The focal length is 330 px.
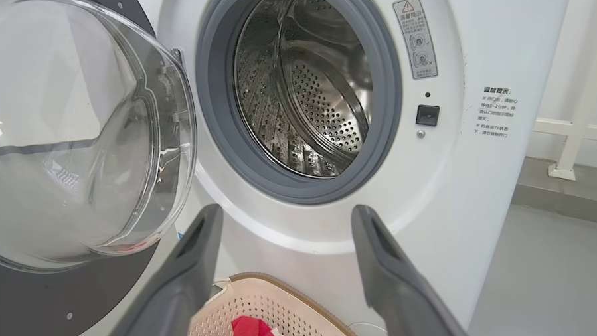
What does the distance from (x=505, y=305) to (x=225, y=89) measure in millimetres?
716

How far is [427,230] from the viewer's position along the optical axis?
0.394 m

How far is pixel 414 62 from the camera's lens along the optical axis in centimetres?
34.8

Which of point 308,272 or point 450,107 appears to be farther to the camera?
point 308,272

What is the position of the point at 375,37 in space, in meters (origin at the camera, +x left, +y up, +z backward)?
(-0.082, 0.141, -0.353)

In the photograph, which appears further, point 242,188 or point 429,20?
point 242,188

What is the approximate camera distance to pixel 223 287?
57.4 centimetres

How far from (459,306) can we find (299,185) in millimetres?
269

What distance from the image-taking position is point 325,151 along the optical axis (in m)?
0.802

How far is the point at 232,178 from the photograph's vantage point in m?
0.573

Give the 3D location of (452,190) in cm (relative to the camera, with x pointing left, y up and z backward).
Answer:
(-16.5, -2.4, -36.2)

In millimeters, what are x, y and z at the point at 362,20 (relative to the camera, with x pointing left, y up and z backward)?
(-68, 159, -350)

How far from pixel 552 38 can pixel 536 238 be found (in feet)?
2.716

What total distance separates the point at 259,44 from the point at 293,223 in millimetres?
364

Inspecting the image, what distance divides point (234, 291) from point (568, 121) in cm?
104.5

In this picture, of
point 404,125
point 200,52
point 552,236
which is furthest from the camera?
point 552,236

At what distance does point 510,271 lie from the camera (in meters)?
0.797

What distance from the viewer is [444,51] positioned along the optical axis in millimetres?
328

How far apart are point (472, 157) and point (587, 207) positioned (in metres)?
0.922

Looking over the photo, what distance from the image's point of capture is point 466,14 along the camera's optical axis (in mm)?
294

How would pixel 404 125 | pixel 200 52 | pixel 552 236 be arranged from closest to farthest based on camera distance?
pixel 404 125 → pixel 200 52 → pixel 552 236

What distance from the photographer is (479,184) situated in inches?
13.62

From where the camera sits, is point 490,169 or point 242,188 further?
point 242,188
